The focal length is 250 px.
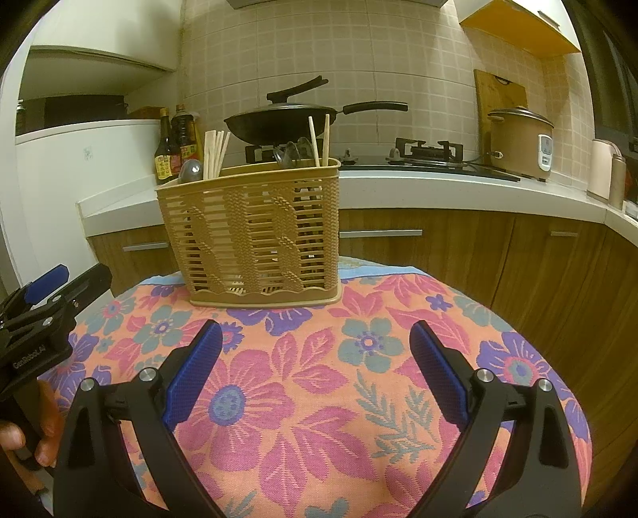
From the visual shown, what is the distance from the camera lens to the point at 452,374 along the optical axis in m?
0.066

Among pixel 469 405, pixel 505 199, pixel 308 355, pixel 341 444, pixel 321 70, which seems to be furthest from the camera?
pixel 321 70

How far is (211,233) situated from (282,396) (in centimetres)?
16.2

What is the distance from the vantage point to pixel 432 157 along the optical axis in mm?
570

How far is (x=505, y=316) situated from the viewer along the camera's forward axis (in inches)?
19.62

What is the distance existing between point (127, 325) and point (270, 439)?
0.229 meters

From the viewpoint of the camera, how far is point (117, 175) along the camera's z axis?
0.513 meters

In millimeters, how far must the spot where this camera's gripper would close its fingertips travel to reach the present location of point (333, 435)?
85

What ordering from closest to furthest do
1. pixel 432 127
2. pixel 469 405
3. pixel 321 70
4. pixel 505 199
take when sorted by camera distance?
pixel 469 405 < pixel 505 199 < pixel 321 70 < pixel 432 127

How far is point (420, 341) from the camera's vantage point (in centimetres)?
9.4

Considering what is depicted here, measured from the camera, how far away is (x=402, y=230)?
398 millimetres

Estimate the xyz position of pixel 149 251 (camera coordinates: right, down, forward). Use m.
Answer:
(-0.365, -0.018, 0.439)

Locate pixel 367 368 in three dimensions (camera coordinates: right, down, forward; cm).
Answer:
(4.1, 9.0, 18.6)

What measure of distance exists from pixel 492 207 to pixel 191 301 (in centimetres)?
49.9

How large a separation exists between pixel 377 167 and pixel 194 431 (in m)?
0.470

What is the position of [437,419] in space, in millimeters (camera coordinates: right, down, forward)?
(87, 116, 134)

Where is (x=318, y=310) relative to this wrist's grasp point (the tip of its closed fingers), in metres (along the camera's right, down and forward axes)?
(0.000, 0.018, 0.127)

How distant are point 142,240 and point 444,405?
21.98 inches

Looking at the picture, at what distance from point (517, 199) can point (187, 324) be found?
0.567 metres

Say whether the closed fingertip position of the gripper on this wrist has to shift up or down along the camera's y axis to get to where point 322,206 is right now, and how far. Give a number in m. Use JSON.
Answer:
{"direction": "up", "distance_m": 0.083}

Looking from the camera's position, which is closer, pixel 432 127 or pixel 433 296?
pixel 433 296

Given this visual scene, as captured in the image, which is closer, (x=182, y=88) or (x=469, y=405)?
(x=469, y=405)

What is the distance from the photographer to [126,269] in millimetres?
465

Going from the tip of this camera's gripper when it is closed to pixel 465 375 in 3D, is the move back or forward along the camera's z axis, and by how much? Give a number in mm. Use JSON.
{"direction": "back", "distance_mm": 66}

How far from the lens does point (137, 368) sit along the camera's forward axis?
0.177 m

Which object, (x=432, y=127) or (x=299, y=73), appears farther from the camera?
(x=432, y=127)

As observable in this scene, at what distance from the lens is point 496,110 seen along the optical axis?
55.6cm
